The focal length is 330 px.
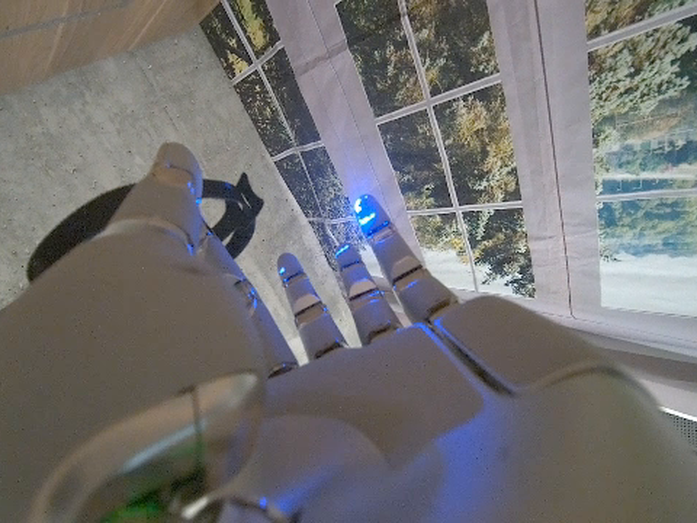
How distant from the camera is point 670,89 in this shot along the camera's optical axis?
1.334 ft

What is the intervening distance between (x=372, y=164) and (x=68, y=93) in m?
0.592

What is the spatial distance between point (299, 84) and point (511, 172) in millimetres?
449

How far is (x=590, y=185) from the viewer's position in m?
0.506

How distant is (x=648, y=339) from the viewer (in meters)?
0.587

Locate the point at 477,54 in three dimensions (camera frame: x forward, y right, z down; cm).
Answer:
(49.0, 18.2, -27.3)

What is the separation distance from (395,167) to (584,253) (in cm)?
35.4

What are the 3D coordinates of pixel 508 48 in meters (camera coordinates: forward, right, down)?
(0.465, 0.215, -0.265)

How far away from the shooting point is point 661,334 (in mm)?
569

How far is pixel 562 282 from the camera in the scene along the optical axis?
619 millimetres

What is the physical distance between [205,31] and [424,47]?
548mm

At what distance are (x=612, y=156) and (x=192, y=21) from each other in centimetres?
80.1

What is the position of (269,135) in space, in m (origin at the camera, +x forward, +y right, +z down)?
(0.855, -0.214, -0.305)

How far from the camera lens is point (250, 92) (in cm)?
79.4

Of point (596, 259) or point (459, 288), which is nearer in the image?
point (596, 259)

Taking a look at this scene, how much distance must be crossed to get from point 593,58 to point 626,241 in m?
0.251

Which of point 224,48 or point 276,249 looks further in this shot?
point 276,249

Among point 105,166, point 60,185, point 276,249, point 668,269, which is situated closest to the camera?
point 668,269

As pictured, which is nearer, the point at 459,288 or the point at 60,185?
the point at 60,185

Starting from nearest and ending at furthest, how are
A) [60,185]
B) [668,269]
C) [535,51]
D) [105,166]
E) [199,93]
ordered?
[535,51], [668,269], [60,185], [105,166], [199,93]

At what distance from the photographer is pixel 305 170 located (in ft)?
2.777

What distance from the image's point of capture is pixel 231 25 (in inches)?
27.81

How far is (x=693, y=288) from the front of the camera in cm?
50.6
